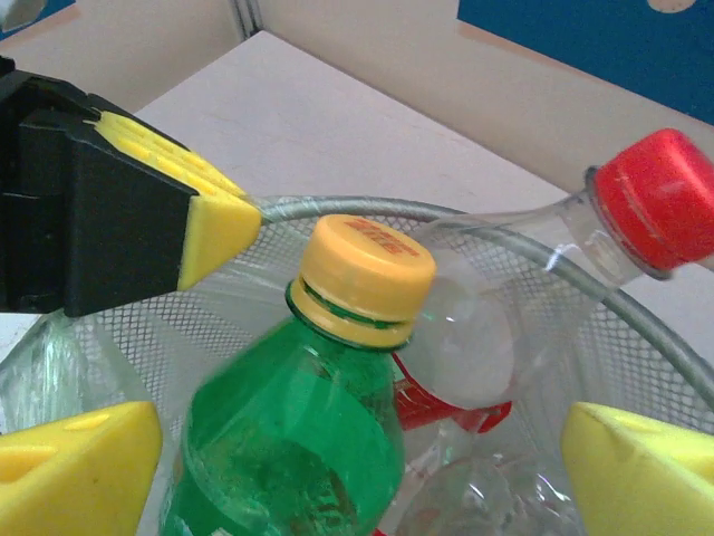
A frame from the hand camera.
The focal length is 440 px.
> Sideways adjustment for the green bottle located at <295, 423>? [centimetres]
left 1.5
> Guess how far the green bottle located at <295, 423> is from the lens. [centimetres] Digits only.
10.0
